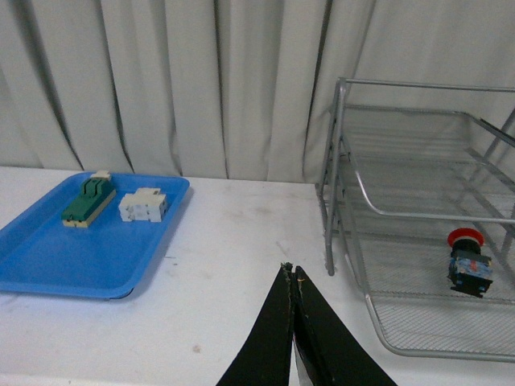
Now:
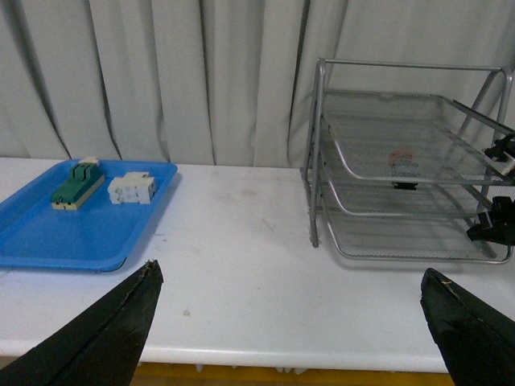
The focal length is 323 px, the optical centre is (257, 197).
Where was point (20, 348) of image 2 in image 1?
[25, 385]
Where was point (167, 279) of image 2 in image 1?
[177, 309]
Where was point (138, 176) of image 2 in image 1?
[150, 193]
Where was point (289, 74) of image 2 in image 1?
[307, 89]
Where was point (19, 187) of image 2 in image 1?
[31, 200]
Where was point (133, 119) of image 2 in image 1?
[146, 132]
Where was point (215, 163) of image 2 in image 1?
[228, 177]
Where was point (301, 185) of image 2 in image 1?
[316, 203]
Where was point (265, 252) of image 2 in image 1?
hidden
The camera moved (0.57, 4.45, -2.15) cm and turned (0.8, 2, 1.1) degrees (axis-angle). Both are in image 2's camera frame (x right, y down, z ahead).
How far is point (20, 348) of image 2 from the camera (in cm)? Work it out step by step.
In image 1: (25, 385)
Lens distortion: small
With the camera's turn undone = (25, 385) rotated by (-0.8, -2, -1.1) degrees = (9, 401)
Disparity in y = 401 - 348 = 53 px
Pixels from centre = 401 - 197 = 204 px
Depth = (focal length * move down - pixels from centre * move ahead) / disparity = (323 * 4.45 - 204 * (-2.15)) / 53 = (1437.35 - (-438.6)) / 53 = 1875.95 / 53 = 35.4 cm
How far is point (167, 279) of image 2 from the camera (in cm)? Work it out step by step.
In image 1: (177, 309)
Lens distortion: small
With the camera's turn undone = (177, 309) rotated by (-0.8, -2, -1.1) degrees = (167, 317)
Disparity in y = 317 - 279 = 38 px
Pixels from centre = 317 - 197 = 120 px
Depth = (focal length * move down - pixels from centre * move ahead) / disparity = (323 * 4.45 - 120 * (-2.15)) / 38 = (1437.35 - (-258)) / 38 = 1695.35 / 38 = 44.6 cm
